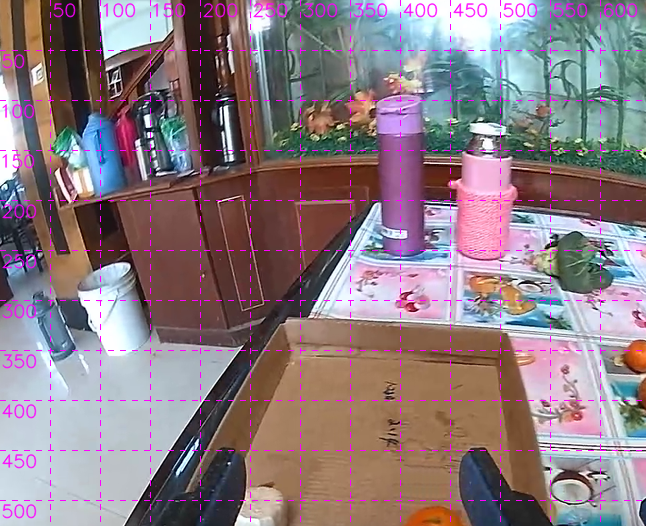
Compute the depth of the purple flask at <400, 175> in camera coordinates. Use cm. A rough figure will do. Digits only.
54
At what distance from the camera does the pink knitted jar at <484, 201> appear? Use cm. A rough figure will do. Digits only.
51
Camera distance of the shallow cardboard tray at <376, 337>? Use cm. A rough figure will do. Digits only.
36
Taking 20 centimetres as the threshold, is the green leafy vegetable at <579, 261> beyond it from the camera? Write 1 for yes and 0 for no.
1
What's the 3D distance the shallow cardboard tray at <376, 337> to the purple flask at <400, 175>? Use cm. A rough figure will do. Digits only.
26
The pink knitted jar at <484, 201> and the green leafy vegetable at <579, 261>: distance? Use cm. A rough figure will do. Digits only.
15
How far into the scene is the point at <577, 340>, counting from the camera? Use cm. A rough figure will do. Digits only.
35
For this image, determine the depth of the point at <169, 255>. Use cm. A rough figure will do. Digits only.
161
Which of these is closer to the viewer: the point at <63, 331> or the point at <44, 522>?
point at <44, 522>
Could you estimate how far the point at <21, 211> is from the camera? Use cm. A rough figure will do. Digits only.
333
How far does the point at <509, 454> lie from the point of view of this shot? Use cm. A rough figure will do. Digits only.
25
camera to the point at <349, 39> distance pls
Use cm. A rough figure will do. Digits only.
132
